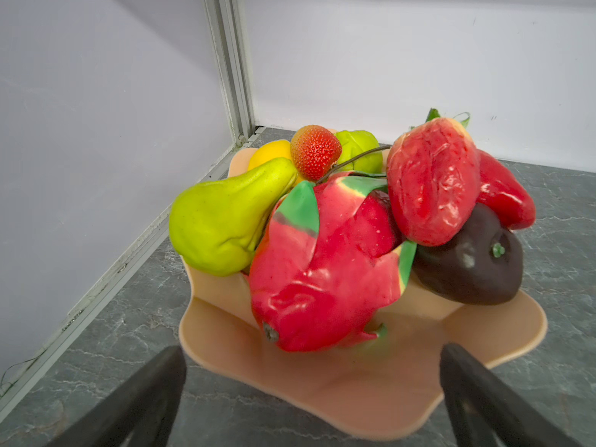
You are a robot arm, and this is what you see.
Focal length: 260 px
Operator: If image x increased to the left instead, would the x of the strawberry at (316, 147) minus the x of the green pear-like fruit at (219, 213) be negative or positive?
[A] negative
[B] positive
Robot: A
Operator: Of the two ends of the x-interval covering the green pear-like fruit at (219, 213) and the strawberry at (316, 147), which, left or right, is set by the strawberry at (316, 147)?
[A] left
[B] right
Robot: B
